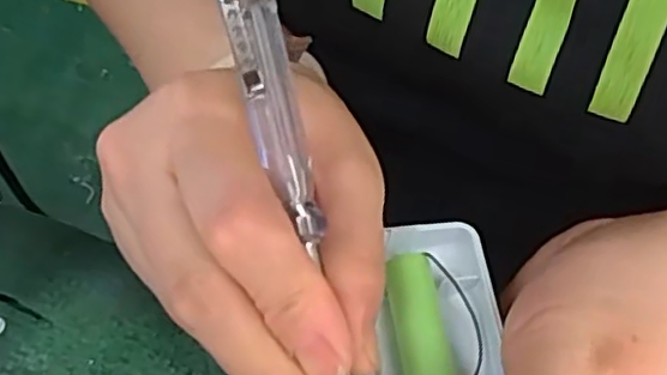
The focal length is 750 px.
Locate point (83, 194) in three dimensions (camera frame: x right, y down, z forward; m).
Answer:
(-0.366, 0.011, 1.093)

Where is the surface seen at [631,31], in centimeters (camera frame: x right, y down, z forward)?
(7.8, -4.1, 19.8)

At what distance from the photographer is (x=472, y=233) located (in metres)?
0.224

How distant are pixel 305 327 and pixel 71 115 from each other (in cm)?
107.2

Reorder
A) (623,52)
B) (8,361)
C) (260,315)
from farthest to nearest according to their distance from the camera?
(8,361)
(623,52)
(260,315)

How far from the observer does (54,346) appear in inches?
9.88

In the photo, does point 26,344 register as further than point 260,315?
Yes

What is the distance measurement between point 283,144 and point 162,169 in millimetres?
31

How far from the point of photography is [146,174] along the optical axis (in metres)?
0.190

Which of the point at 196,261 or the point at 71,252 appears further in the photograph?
the point at 71,252

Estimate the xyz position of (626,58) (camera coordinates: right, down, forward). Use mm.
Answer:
(78, -34, 201)

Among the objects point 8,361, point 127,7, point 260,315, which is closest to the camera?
point 260,315

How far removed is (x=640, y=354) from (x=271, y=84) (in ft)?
0.369

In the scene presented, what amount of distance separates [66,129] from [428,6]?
40.23 inches

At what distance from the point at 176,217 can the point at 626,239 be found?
0.389ft

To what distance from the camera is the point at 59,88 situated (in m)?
1.164

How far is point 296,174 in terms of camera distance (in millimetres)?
188

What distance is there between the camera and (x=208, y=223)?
16.8 cm

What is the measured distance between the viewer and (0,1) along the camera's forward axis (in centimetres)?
136.6

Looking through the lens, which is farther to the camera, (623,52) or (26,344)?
(26,344)

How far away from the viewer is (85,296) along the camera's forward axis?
259 mm

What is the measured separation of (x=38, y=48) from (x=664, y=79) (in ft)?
3.757

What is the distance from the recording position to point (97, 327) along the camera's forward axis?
0.253m
